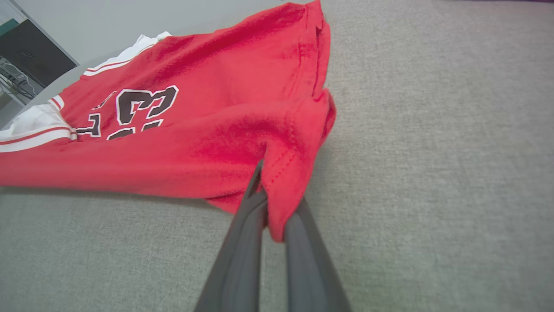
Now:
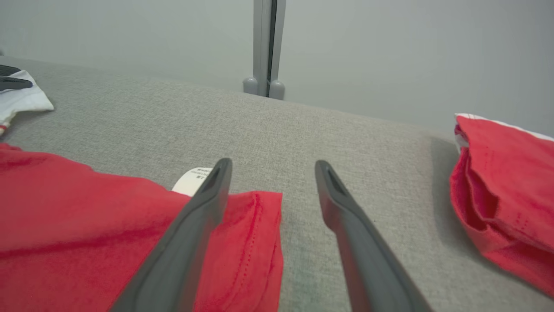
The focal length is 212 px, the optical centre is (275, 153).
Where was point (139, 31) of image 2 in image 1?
[186, 10]
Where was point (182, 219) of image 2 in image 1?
on the gripper
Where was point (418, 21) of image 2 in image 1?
out of view
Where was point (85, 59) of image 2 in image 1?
hidden
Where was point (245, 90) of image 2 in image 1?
hidden
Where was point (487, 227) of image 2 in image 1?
out of view
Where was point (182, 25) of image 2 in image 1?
out of view
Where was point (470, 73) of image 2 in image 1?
out of view
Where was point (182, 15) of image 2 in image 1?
out of view
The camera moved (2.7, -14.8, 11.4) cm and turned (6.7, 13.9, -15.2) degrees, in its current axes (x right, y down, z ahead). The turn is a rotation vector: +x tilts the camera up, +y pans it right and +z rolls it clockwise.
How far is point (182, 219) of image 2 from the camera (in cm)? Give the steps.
In image 1: it moves with the camera, so can't triangulate
Depth by eye ≈ 7.1 cm
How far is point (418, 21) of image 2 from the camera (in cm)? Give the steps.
In image 1: out of view, so can't triangulate
Depth by eye ≈ 39.8 cm
